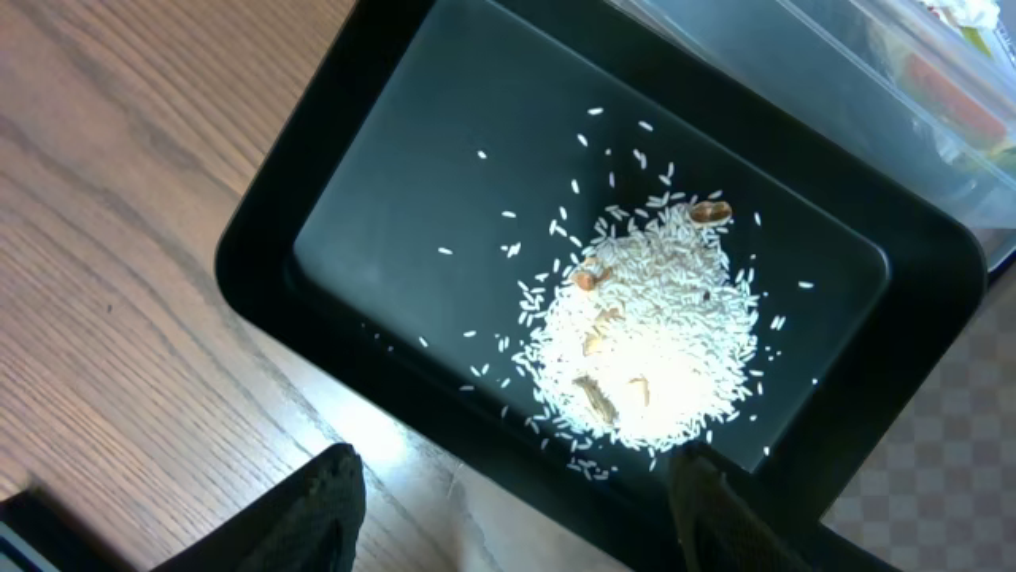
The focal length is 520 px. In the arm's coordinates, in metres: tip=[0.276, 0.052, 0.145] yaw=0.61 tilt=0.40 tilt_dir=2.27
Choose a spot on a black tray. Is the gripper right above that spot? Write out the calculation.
Black tray: pixel (375, 189)
Where the gripper would land: (521, 340)
Offset right in the picture ≈ -0.072 m
Offset up in the picture ≈ 0.072 m
Picture right, in the arm's axes = (cos(yaw), sin(yaw)) = (cos(0.61), sin(0.61)) = (0.820, 0.573)
Picture up, in the arm's axes = (-sin(yaw), cos(yaw)) = (-0.573, 0.820)
Move = offset right · picture right + offset up · picture up = -0.072 · (0.820, 0.573) + 0.072 · (-0.573, 0.820) = (-0.100, 0.018) m
New position = tip + move = (0.276, 0.052) + (-0.100, 0.018) = (0.176, 0.070) m
Distance to move = √((-0.100)² + 0.018²) = 0.102 m
Lined up (within 0.02 m)? 0.102 ≥ 0.02, so no
